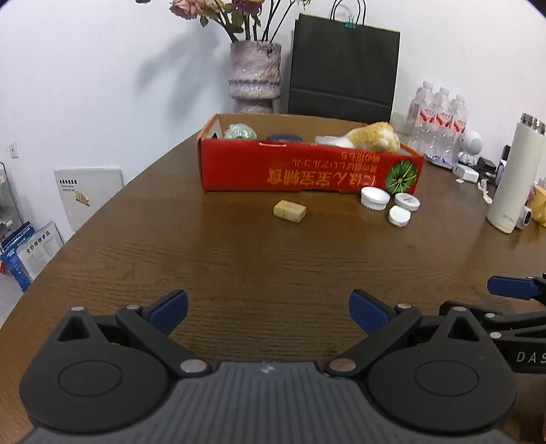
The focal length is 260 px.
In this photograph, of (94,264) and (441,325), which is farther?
(94,264)

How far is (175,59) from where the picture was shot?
582 mm

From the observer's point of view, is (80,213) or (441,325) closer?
(441,325)

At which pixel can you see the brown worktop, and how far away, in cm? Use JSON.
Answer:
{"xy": [238, 259], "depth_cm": 23.4}

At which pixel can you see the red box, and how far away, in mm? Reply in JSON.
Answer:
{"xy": [307, 171], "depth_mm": 319}

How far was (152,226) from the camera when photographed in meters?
0.268

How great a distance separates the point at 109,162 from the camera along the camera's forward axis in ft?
2.557

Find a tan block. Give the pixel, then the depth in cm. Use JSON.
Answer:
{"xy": [289, 211], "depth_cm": 28.3}

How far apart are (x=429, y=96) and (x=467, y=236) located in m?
0.494

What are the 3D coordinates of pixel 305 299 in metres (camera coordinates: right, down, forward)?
(0.028, 0.057, 0.200)

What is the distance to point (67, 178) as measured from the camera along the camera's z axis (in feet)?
2.693

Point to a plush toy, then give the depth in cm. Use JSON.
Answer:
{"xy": [375, 136], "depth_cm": 30.8}

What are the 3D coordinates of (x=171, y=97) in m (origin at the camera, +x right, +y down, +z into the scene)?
(-0.294, -0.392, 0.650)

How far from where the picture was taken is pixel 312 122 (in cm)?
49.4

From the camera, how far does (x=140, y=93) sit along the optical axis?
641mm

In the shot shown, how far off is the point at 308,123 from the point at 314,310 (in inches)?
16.43

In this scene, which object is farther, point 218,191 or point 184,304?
point 218,191

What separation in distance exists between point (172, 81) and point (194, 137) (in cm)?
23.9

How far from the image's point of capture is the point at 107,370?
1.90 inches

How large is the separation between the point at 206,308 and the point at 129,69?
0.795 meters

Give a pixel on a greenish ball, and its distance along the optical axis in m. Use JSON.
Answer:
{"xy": [240, 132], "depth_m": 0.436}

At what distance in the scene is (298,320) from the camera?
0.181m
